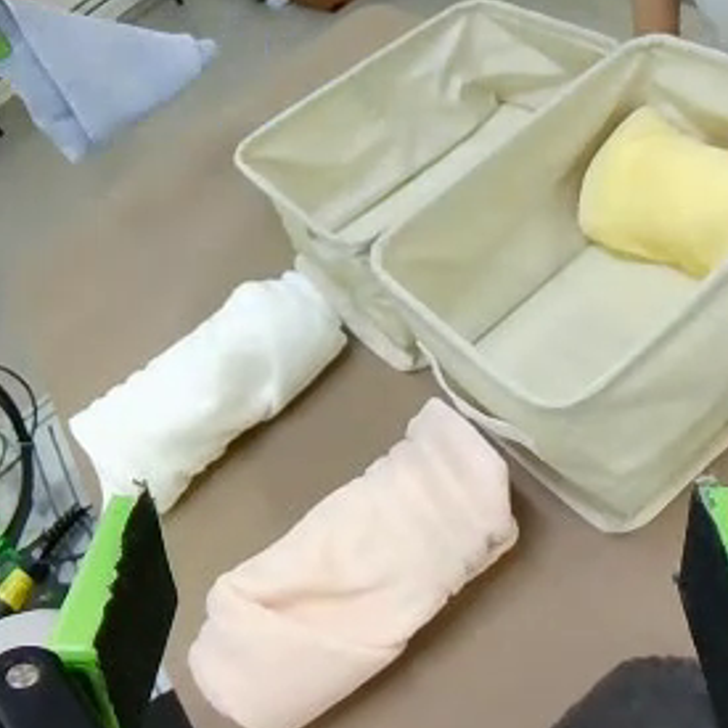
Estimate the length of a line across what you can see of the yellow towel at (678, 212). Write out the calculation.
Physical size ≈ 9.0 cm
Edges: (658, 261), (708, 144)
Apparent size = √((708 - 658)² + (261 - 144)²) = 127 px
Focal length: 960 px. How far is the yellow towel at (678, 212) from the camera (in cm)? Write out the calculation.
Distance = focal length · physical size / apparent size = 960 · 9.0 / 127 = 68.0 cm
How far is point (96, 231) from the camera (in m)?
1.101
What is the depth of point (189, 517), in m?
0.714
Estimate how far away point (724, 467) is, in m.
0.567
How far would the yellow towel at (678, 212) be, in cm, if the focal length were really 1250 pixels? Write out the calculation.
Distance = focal length · physical size / apparent size = 1250 · 9.0 / 127 = 88.6 cm
